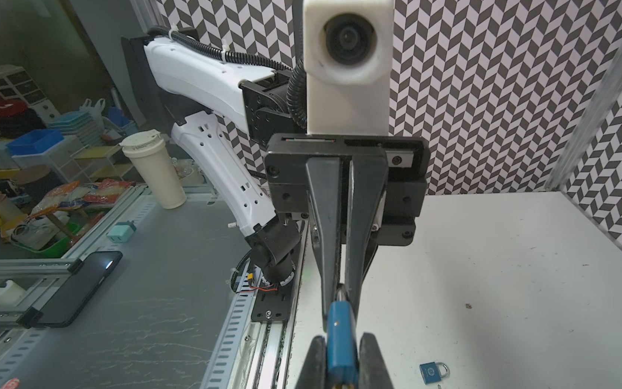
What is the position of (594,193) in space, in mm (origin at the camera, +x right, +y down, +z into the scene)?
(736, -9, 563)

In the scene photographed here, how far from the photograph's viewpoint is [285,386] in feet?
1.214

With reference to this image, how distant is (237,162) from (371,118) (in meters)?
0.329

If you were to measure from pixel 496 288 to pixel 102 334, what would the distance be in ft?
2.449

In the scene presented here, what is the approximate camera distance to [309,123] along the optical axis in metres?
0.148

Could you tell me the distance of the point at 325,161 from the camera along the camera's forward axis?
0.445ft

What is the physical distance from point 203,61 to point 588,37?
2.507 ft

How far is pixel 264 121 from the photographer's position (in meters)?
0.253

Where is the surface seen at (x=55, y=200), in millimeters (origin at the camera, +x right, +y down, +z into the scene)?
(-1629, 49, 1802)

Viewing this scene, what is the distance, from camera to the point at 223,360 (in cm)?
41.4

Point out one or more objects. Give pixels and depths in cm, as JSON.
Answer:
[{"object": "grey bench", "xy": [147, 342], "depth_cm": 45.8}, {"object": "cup", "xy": [154, 176], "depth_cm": 70.9}, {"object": "phone", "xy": [80, 284], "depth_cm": 57.0}]

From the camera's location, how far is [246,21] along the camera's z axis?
0.575 m

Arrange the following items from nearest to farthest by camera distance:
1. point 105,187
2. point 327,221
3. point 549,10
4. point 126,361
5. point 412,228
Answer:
point 327,221, point 412,228, point 126,361, point 549,10, point 105,187

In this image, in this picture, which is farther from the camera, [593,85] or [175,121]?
[593,85]

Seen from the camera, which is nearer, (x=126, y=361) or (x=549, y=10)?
(x=126, y=361)

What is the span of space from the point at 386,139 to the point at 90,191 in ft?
7.475

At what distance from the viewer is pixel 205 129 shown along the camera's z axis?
16.53 inches

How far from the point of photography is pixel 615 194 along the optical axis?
51.3 centimetres
